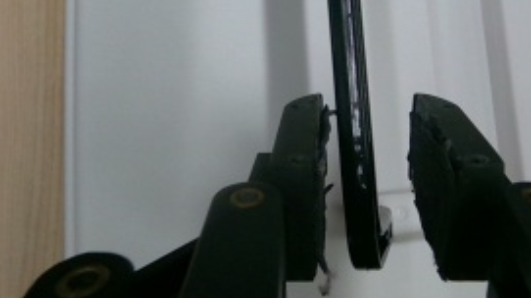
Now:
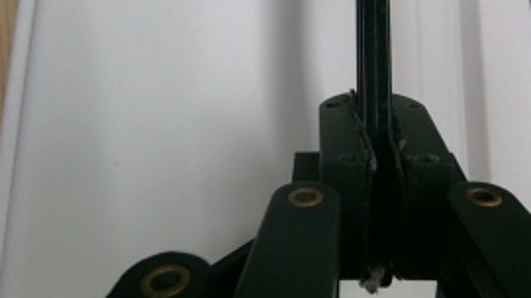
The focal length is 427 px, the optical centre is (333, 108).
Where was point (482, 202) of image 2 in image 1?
on the gripper
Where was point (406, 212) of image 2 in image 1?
on the gripper
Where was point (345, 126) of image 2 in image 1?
on the gripper
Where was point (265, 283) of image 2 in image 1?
on the gripper
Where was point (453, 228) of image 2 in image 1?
on the gripper
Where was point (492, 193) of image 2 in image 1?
on the gripper
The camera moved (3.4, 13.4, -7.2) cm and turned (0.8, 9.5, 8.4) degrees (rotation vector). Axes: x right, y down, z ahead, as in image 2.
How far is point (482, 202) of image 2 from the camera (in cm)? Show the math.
Same point in image 1: it moves with the camera, so can't triangulate
Depth by eye ≈ 7.2 cm
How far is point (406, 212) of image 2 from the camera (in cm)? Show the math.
Same point in image 1: it moves with the camera, so can't triangulate
Depth by eye ≈ 8.1 cm
